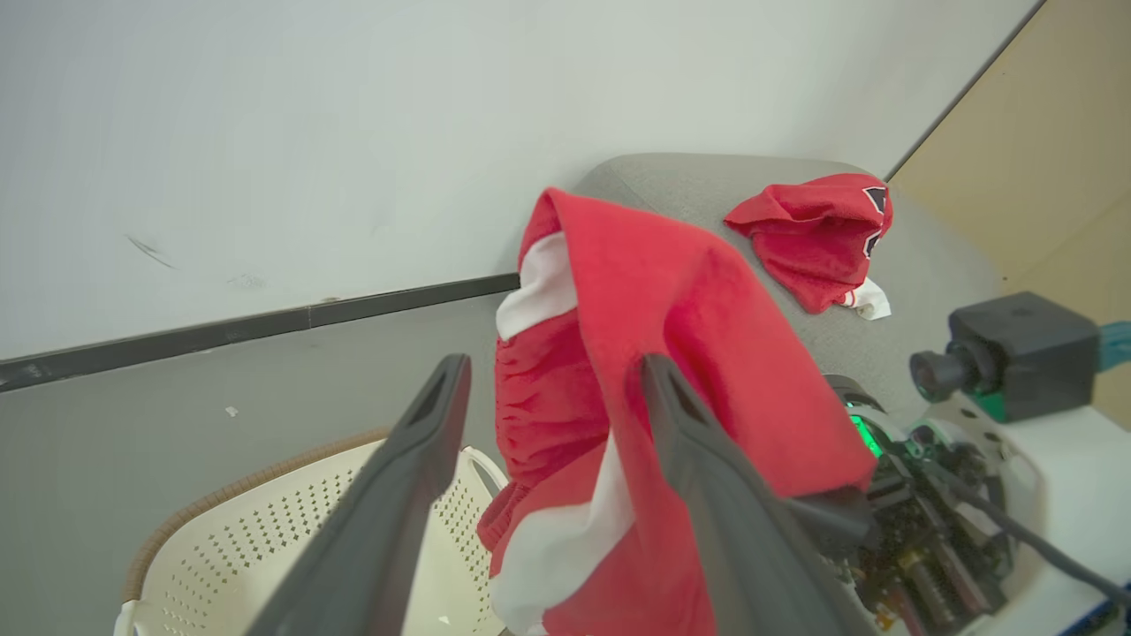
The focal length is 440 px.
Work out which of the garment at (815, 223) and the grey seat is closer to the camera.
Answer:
the garment
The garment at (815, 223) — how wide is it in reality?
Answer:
~148 millimeters
